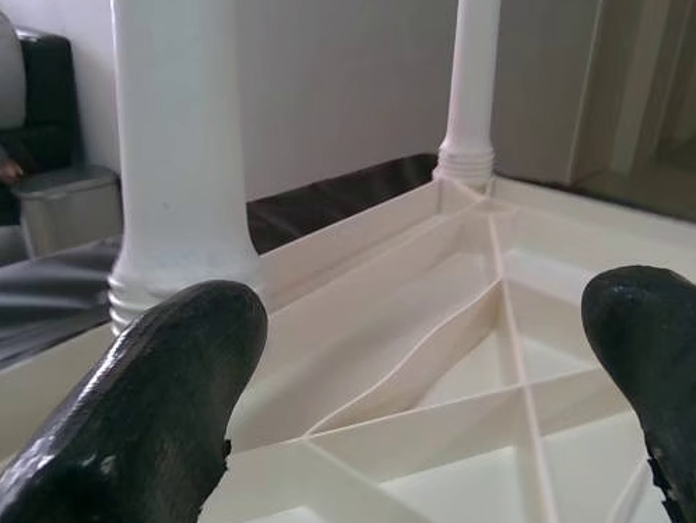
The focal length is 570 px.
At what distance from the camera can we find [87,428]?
0.205 ft

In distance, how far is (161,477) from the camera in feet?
0.22

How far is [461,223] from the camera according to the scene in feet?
1.39

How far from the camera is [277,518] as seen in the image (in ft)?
0.63

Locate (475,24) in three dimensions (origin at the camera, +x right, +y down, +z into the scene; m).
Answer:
(0.100, -0.186, 0.428)

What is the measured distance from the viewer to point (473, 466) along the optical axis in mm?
213

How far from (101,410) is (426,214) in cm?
37.8

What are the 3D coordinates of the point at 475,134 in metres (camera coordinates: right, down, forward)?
(0.102, -0.101, 0.438)

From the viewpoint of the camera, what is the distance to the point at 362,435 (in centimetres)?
21.6

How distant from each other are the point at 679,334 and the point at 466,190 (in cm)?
36.4

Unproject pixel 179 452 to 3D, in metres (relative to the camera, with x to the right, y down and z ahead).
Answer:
(-0.021, 0.024, 0.072)

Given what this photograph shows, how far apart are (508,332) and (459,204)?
164 mm

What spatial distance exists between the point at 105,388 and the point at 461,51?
0.43 meters

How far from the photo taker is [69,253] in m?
0.41

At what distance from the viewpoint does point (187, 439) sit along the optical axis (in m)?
0.07

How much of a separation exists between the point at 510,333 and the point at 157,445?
24.1 cm

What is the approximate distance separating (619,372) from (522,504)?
12.8cm

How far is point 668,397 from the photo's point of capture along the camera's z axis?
0.243 feet
